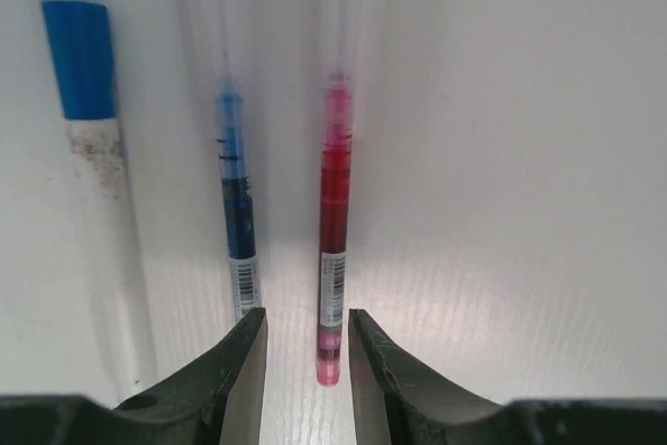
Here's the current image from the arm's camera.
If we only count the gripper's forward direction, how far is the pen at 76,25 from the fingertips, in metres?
0.046m
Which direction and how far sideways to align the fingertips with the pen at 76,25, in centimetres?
6.2cm to the left
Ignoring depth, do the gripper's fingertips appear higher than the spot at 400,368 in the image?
yes
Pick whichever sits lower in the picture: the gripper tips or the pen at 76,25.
the gripper tips
